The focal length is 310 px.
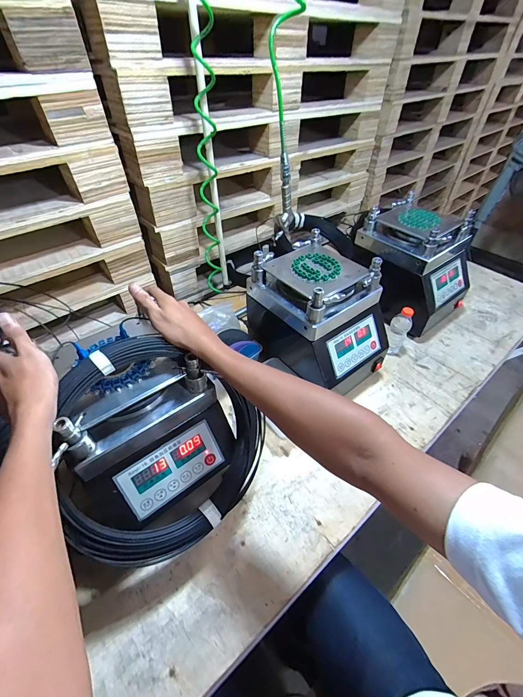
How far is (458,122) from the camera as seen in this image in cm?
203.1

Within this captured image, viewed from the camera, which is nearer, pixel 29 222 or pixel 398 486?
pixel 398 486

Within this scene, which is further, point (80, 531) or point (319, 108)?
point (319, 108)

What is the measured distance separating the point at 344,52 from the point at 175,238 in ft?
3.373

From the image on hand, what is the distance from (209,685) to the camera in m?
0.420

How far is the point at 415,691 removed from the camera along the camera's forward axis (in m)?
0.440

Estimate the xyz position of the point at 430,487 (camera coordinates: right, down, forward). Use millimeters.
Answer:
(144, 118, 262)

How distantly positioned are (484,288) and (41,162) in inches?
55.12

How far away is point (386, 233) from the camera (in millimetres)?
894

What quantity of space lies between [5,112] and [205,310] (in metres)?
0.822

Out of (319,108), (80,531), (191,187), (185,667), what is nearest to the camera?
(80,531)

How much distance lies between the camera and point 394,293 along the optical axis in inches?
37.00

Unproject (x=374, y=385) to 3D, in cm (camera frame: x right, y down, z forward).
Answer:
(29.3, 9.6, 79.9)

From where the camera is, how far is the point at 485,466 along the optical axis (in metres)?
0.839

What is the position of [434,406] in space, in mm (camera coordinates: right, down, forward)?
(424, 143, 753)

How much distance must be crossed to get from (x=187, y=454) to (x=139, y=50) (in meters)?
0.878

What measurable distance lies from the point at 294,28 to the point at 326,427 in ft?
3.758

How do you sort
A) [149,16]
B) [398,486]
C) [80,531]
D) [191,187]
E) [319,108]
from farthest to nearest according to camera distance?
[319,108] > [191,187] > [149,16] > [80,531] > [398,486]

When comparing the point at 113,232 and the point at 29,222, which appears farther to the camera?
the point at 113,232

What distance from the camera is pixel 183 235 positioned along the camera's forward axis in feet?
3.217

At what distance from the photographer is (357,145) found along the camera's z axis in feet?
4.311

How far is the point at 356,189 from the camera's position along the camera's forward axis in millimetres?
1458

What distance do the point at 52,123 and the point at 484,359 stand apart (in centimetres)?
122.7
